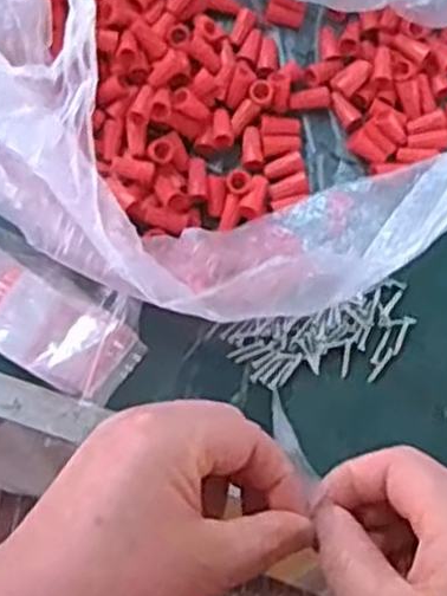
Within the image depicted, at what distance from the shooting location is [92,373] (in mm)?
454

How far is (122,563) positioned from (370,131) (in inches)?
10.54

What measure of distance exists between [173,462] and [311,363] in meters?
0.157

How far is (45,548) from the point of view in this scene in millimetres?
312

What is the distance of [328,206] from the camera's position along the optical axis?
17.82 inches

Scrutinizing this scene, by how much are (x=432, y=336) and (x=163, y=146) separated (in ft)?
0.566

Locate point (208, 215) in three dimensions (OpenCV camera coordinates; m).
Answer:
(-0.008, -0.045, 0.471)

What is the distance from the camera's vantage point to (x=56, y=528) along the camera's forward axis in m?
0.317

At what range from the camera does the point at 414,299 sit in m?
0.467

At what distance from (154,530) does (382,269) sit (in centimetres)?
16.6

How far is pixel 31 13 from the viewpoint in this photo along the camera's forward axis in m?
0.421

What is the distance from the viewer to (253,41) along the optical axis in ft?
1.599

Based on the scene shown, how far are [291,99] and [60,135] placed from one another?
0.507 feet

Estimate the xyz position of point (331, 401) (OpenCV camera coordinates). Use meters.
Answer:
(0.056, 0.052, 0.465)

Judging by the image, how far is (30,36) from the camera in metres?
0.425

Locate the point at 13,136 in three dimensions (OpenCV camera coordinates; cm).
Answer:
(-8.7, -6.7, 36.2)

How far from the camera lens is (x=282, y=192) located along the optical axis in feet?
1.551
